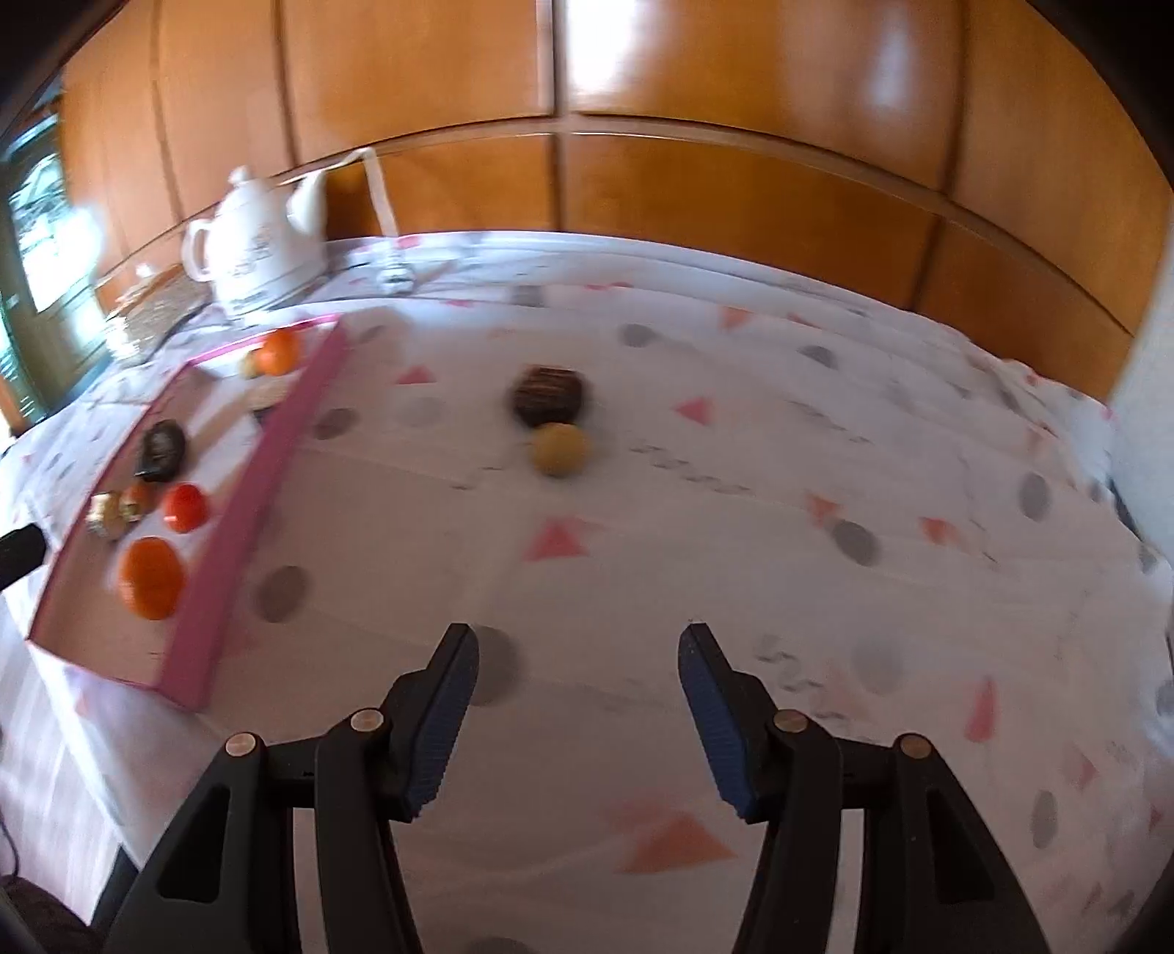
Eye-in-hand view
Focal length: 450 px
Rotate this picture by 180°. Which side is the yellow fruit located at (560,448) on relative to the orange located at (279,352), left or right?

left

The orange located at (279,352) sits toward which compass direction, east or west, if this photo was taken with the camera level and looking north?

west

